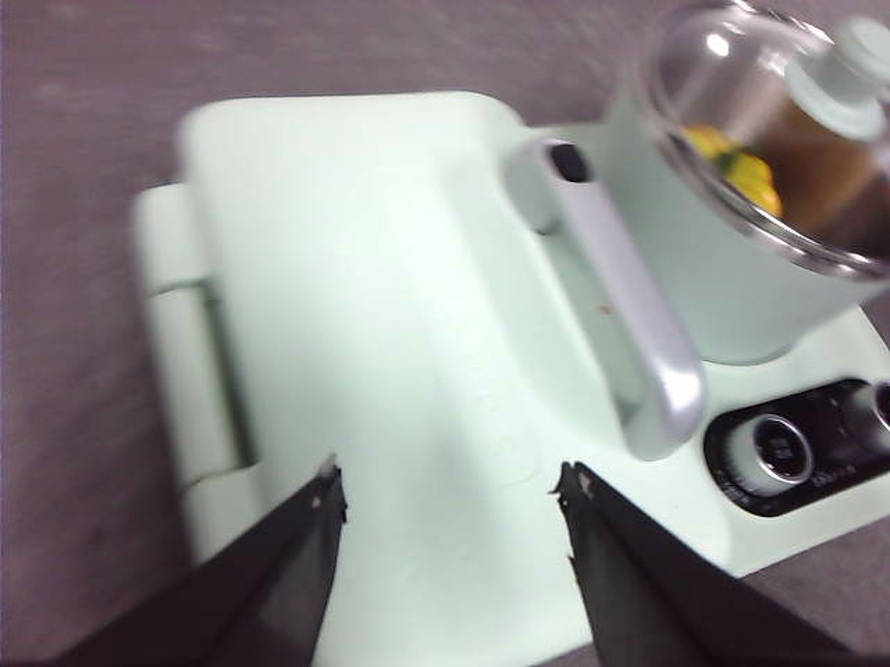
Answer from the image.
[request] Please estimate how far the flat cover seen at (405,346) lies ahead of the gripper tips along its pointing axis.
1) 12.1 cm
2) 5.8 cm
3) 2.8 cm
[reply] 1
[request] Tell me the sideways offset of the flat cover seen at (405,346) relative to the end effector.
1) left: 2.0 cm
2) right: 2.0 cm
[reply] 1
